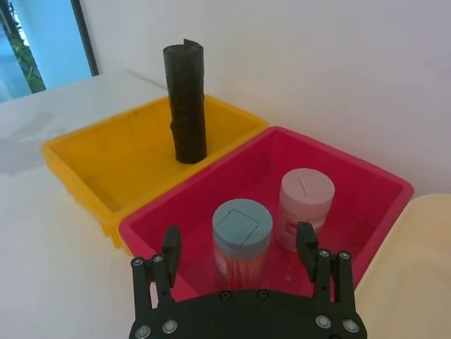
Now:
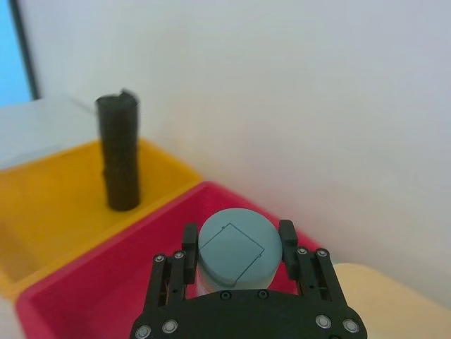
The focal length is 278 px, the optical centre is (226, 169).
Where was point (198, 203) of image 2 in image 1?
[265, 148]
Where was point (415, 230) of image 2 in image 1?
out of view
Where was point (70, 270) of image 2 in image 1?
[158, 202]
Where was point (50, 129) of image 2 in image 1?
[114, 96]
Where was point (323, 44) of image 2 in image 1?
out of view
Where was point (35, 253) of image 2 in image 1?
[119, 199]
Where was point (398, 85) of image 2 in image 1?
out of view
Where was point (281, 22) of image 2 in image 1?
out of view
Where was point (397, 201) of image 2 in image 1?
out of view
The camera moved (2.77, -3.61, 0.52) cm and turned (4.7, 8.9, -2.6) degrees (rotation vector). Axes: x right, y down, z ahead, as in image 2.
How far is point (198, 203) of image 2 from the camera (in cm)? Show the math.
Same point in image 1: (265, 148)
Lens distortion: small
Without the rotation = (265, 148) rotated by (-4.7, -8.9, 2.6) degrees = (222, 172)
Disparity in y = 172 - 203 = -31 px
Pixels from centre = 172 - 169 = 3 px
Depth = (focal length * move down - pixels from centre * move ahead) / disparity = (278 * (-3.61) - 3 * 0.52) / (-31) = (-1003.58 - 1.56) / (-31) = -1005.14 / (-31) = 32.4 cm
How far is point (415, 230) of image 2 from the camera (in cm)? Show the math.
Same point in image 1: out of view, so can't triangulate
Estimated depth: about 29.3 cm
